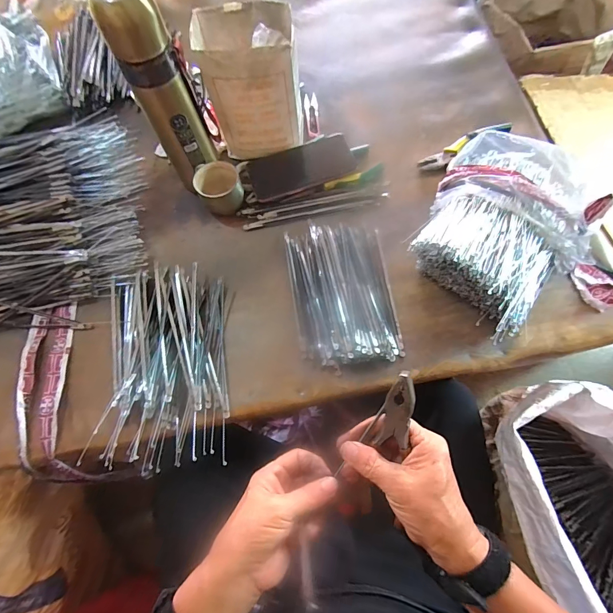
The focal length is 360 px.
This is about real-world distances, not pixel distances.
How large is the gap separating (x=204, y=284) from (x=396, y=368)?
285mm

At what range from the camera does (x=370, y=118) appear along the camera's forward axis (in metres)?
0.601

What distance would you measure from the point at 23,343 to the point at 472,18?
900 millimetres

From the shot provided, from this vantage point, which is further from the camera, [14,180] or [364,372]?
[14,180]

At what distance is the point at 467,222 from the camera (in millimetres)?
435

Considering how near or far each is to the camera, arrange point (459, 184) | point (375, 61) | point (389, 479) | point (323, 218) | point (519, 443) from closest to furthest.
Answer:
point (389, 479) → point (519, 443) → point (459, 184) → point (323, 218) → point (375, 61)

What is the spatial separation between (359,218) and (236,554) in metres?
0.428

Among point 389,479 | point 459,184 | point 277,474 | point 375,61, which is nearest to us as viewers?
point 389,479

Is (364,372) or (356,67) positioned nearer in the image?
(364,372)

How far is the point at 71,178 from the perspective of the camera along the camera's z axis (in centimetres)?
53.8

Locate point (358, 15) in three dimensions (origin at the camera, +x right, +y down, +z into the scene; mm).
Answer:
(98, -525, 712)

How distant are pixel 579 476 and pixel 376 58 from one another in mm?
813

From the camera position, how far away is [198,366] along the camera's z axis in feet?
1.450

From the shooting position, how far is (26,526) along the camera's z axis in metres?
0.587

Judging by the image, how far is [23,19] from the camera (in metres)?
0.710

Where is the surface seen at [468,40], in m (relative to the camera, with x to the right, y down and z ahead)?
(0.282, -0.451, 0.654)

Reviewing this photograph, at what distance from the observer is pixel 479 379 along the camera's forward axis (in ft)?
3.470

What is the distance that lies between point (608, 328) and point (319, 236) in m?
0.389

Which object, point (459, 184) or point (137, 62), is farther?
point (459, 184)

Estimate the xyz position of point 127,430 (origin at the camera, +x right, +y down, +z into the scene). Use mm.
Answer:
(-219, 156, 439)

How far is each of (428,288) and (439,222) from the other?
0.086 metres

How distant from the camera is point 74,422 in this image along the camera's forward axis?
446 mm

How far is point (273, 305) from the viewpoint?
0.489m
